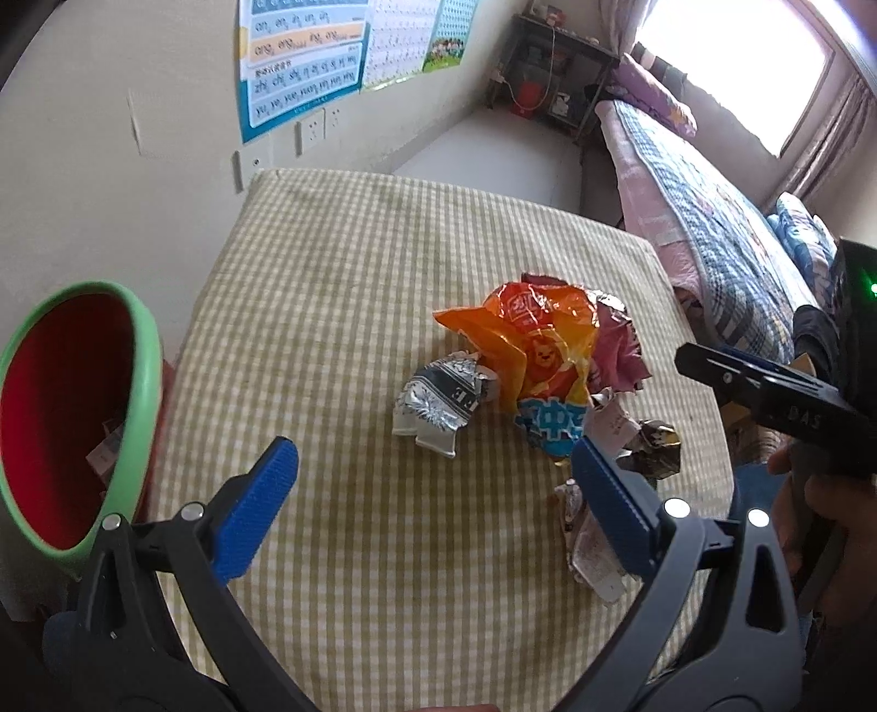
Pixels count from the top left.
In a photo editor, should I drag the pink wrapper @ <615, 346> right or left to bring it horizontally closer to the silver foil wrapper @ <438, 402>? -> Left
In an unmirrored copy of the camera image, which side of the silver foil wrapper @ <438, 402> would the brown candy wrapper @ <654, 448> appear on: left or right? -> Right
